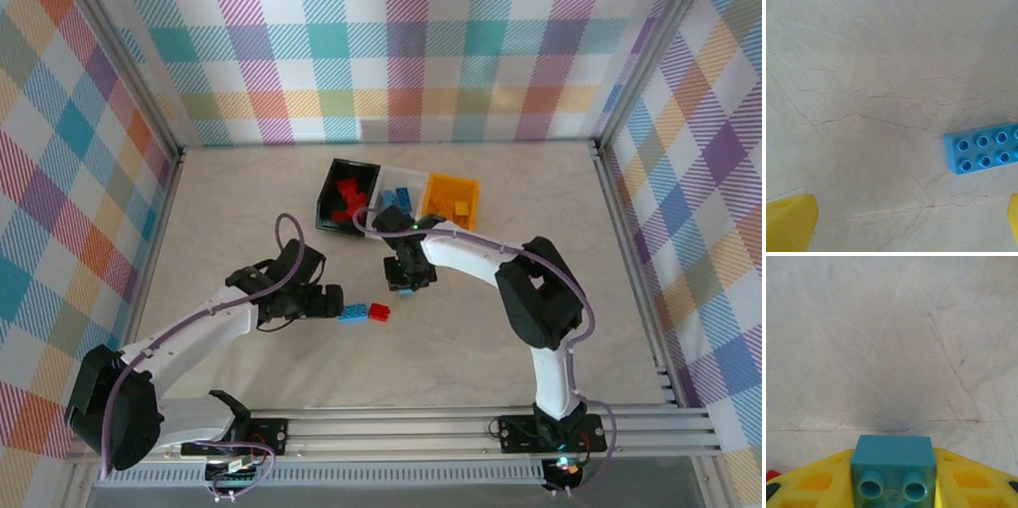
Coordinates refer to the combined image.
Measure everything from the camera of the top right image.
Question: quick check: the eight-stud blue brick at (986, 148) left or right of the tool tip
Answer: right

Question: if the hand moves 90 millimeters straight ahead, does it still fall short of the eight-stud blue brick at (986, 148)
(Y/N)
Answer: N.

